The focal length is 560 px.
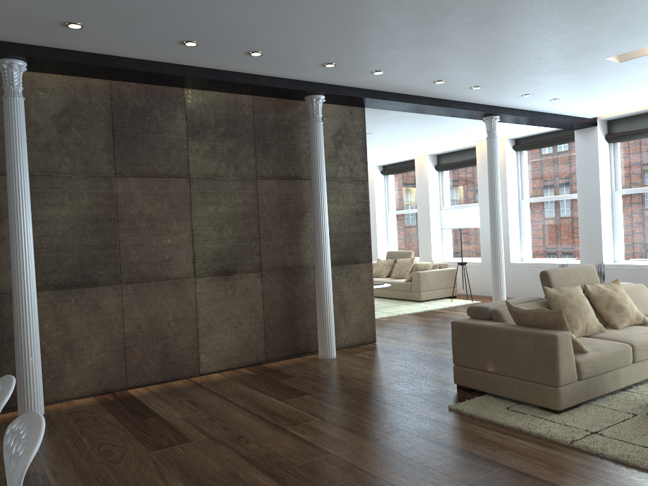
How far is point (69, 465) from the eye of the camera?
3517 mm

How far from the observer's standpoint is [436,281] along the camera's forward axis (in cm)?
1068

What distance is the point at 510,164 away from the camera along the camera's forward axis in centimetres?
1055

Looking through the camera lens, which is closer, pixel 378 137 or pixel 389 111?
pixel 389 111

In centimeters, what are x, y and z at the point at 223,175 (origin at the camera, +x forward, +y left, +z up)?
(584, 105, 70)

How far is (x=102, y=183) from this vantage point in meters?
5.18

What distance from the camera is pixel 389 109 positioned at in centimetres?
704

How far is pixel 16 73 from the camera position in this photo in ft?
14.9

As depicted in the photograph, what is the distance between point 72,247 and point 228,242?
151 centimetres

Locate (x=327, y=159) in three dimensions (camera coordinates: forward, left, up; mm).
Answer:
(6579, -41, 983)

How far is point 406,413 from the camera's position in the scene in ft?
13.8

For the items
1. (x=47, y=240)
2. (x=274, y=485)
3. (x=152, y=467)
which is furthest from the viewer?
(x=47, y=240)

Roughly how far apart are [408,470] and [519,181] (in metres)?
8.48

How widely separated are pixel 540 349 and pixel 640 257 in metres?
5.95

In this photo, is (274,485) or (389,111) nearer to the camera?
(274,485)

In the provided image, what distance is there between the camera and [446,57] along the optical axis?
5342mm

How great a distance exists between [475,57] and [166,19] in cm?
292

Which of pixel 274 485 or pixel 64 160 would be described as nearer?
pixel 274 485

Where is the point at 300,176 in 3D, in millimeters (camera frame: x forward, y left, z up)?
(6372, 262, 758)

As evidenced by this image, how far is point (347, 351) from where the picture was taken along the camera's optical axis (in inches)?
257

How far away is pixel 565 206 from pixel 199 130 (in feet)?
22.8

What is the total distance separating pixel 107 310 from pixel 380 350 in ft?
9.90

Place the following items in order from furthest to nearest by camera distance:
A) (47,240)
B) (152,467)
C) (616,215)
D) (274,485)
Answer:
(616,215)
(47,240)
(152,467)
(274,485)
